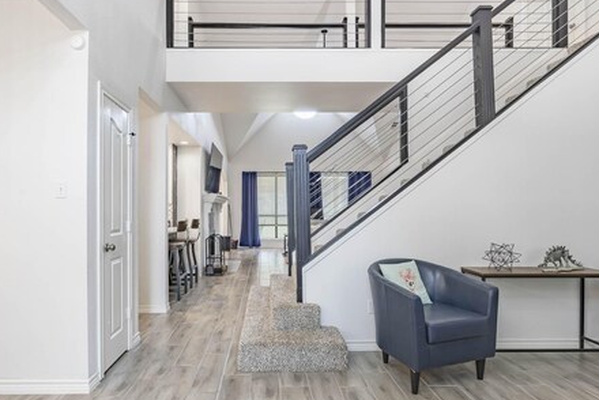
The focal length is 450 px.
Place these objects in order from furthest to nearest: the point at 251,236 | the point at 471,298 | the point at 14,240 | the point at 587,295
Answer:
the point at 251,236
the point at 587,295
the point at 471,298
the point at 14,240

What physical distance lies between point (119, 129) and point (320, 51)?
8.09 ft

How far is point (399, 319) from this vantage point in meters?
3.11

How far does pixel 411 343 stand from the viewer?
2.99 metres

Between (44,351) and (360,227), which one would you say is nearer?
(44,351)

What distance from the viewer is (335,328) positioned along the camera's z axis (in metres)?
3.71

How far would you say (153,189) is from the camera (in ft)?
16.3

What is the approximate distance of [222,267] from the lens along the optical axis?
26.9 feet

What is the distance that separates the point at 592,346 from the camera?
3976 mm

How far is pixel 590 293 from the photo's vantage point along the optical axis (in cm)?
400

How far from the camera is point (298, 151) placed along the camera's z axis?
3.79m

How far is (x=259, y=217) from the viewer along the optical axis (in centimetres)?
1338

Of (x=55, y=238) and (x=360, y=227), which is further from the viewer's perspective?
(x=360, y=227)

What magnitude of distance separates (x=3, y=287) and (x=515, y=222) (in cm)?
398

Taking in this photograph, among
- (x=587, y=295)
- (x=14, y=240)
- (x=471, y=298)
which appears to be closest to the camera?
(x=14, y=240)

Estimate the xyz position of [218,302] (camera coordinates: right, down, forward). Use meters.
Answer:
(-1.05, 1.32, 5.63)

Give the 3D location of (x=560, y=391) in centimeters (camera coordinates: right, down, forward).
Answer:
(171, 127, 308)

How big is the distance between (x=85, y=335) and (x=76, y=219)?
75cm

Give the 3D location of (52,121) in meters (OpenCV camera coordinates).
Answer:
(-1.62, -0.51, 2.82)

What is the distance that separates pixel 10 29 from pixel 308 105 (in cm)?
397

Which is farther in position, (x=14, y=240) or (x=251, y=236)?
(x=251, y=236)

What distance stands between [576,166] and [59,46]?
4.17m

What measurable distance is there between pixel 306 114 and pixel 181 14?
6517 millimetres
